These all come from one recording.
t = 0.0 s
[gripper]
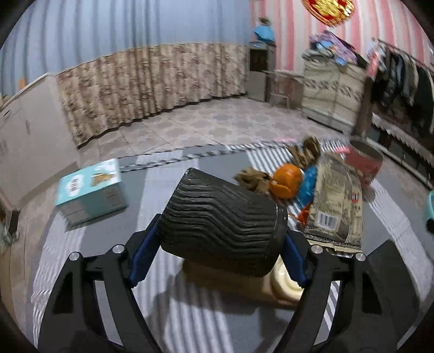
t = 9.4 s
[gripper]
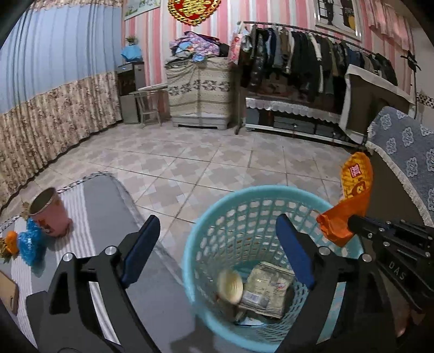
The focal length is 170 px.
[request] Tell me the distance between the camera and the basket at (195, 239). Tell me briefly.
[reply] About 0.2 m from the camera.
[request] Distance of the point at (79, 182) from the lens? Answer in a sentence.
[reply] Its depth is about 0.3 m.
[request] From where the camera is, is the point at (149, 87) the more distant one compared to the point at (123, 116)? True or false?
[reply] false
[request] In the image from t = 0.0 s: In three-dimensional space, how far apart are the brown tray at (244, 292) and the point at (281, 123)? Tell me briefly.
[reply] About 1.9 m apart.
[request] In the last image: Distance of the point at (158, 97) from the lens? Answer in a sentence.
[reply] That's 2.3 m.
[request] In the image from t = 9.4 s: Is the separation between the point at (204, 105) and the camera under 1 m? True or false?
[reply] false
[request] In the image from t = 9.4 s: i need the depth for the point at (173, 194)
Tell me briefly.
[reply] Depth: 1.0 m.
